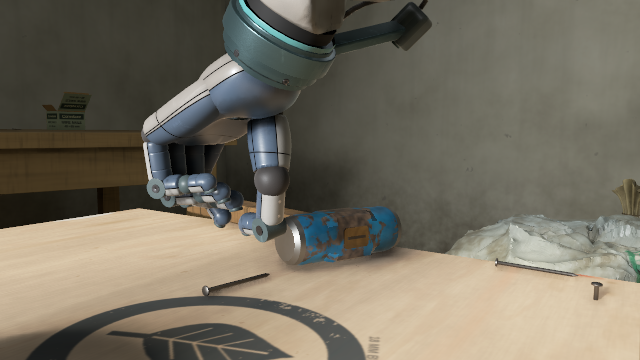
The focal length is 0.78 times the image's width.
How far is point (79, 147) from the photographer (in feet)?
5.348

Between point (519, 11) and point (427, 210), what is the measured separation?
133.5 centimetres

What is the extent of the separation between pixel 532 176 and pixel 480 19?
1.002m

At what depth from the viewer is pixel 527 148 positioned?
2961mm

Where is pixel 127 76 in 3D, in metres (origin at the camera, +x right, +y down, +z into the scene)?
(-1.317, -0.708, 3.419)

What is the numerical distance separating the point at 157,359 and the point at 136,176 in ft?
5.436

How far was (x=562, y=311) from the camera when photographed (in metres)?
0.328

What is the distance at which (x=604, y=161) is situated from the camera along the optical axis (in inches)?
108.32

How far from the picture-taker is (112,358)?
10.00 inches

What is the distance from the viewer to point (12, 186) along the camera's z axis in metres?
1.538

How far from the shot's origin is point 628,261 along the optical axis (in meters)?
1.434

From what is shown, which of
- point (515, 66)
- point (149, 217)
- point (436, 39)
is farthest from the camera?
point (436, 39)

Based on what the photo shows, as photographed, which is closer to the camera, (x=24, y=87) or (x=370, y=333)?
(x=370, y=333)

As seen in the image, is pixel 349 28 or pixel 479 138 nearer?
pixel 479 138

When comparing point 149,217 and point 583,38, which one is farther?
point 583,38

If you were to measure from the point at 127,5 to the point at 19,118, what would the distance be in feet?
3.509

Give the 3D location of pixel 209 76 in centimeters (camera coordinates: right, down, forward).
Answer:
(-6.2, -5.8, 28.2)

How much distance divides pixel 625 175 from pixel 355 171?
1662 mm

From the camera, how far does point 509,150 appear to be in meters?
3.018

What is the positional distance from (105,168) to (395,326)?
64.27 inches

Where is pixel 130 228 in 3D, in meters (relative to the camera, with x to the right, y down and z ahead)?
(-0.219, 0.056, 0.577)

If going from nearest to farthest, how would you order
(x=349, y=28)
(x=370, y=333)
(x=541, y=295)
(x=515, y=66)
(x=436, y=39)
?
(x=370, y=333)
(x=541, y=295)
(x=515, y=66)
(x=436, y=39)
(x=349, y=28)

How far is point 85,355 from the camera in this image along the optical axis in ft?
0.843
